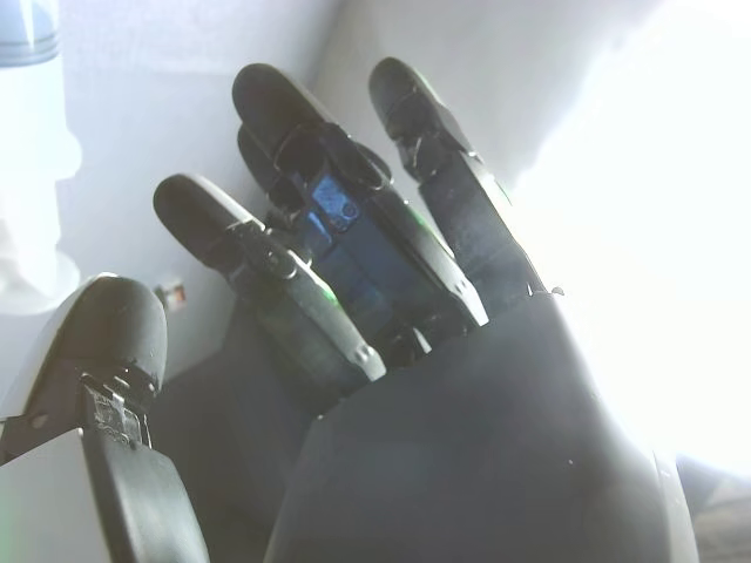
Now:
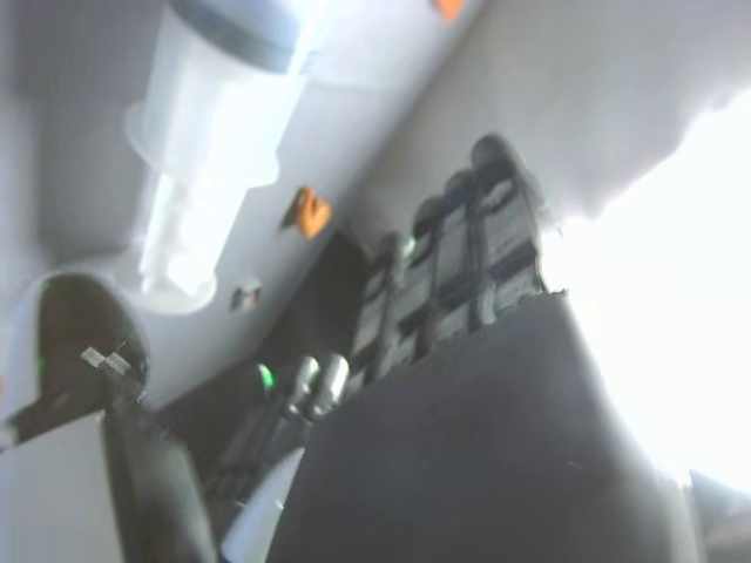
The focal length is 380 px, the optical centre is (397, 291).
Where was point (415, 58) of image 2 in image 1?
[280, 36]
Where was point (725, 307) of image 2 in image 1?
[664, 268]
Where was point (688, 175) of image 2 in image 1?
[596, 128]
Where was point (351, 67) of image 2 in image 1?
[190, 52]
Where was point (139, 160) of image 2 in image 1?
out of view
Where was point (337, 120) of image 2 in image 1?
[201, 108]
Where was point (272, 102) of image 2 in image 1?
[23, 93]
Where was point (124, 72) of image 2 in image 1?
out of view
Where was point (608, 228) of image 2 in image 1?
[526, 194]
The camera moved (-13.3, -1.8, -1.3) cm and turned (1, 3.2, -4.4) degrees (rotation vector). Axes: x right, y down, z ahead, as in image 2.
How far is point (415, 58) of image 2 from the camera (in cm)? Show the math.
In image 1: (280, 36)
Lens distortion: small
With the camera's turn undone = (280, 36) rotated by (-1, -3.2, 4.4) degrees = (278, 32)
Disparity in x = 278 - 415 = -137 px
Pixels from centre = 278 - 397 = -119 px
Depth = (focal length * move right - pixels from centre * move ahead) / disparity = (380 * (-13.3) - (-119) * (-1.3)) / (-137) = (-5054 - 154.7) / (-137) = -5208.7 / (-137) = 38.0 cm
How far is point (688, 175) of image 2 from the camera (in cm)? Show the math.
In image 1: (596, 128)
Lens distortion: small
With the camera's turn undone = (596, 128) rotated by (-1, -3.2, 4.4) degrees = (580, 155)
Disparity in x = 580 - 688 = -108 px
Pixels from centre = 580 - 397 = 183 px
Depth = (focal length * move right - pixels from centre * move ahead) / disparity = (380 * (-13.3) - 183 * (-1.3)) / (-108) = (-5054 - (-237.9)) / (-108) = -4816.1 / (-108) = 44.6 cm
